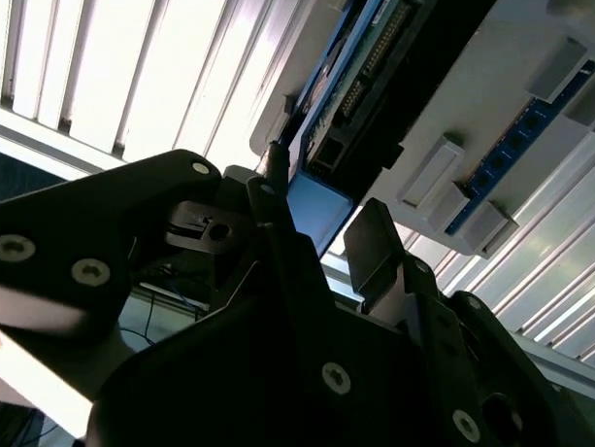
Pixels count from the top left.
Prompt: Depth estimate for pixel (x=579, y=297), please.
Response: 0.351 m.

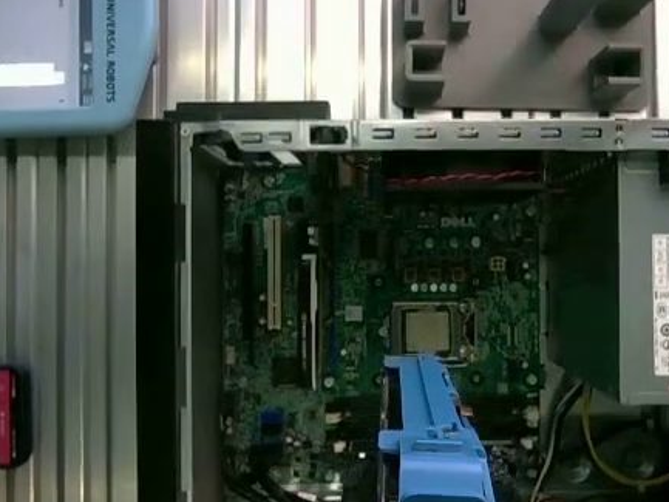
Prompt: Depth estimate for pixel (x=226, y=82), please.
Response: 0.497 m.

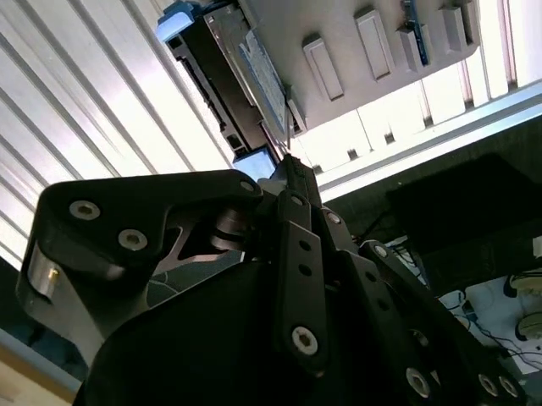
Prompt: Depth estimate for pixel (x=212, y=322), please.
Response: 0.070 m.

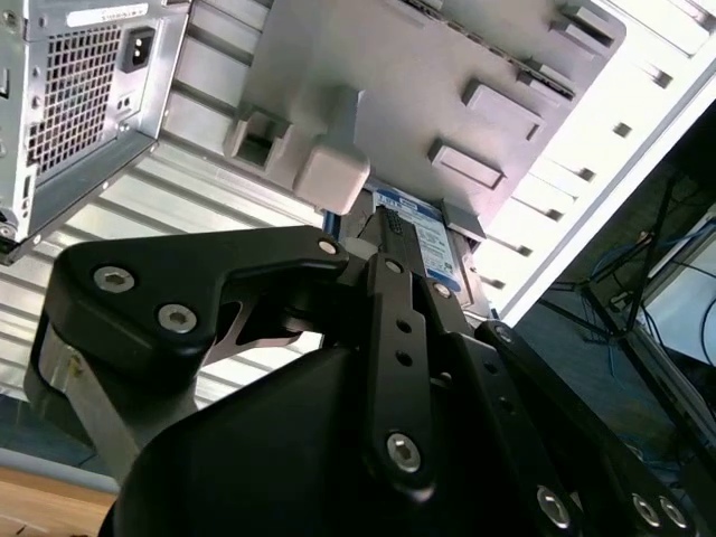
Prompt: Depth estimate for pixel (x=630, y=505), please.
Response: 0.078 m.

